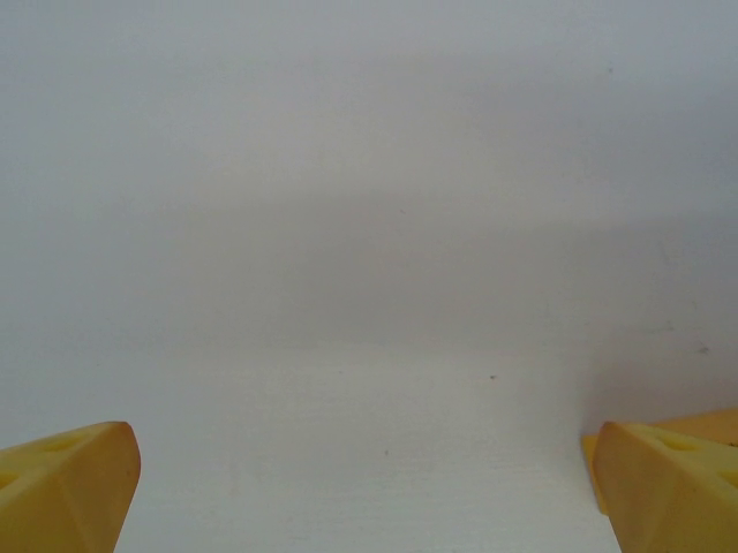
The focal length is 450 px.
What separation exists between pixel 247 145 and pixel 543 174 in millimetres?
200

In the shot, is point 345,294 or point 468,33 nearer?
point 345,294

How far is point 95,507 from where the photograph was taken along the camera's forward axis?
0.09 m

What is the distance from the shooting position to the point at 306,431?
0.826ft

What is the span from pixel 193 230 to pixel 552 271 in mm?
228

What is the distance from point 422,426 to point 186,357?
0.468 feet

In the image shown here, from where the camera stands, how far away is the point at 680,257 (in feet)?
0.92

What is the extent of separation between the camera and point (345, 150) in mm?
306

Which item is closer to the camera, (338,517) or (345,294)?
(338,517)

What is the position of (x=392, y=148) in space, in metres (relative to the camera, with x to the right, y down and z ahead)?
(0.019, -0.087, 0.306)

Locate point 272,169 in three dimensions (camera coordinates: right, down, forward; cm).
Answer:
(-6.2, -7.1, 30.3)

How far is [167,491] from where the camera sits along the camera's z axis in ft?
0.80

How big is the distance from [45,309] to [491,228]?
0.28 meters

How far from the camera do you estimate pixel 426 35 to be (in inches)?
13.18

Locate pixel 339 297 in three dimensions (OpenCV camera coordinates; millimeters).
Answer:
(-15, 13, 275)

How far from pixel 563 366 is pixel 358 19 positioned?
0.941ft

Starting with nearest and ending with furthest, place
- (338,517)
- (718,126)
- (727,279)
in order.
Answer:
(338,517) < (727,279) < (718,126)

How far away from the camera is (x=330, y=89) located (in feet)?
1.05

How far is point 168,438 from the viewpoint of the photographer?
251 mm

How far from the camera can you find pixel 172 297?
277 mm

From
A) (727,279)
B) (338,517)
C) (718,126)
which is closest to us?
(338,517)

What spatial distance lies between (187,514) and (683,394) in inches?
11.12
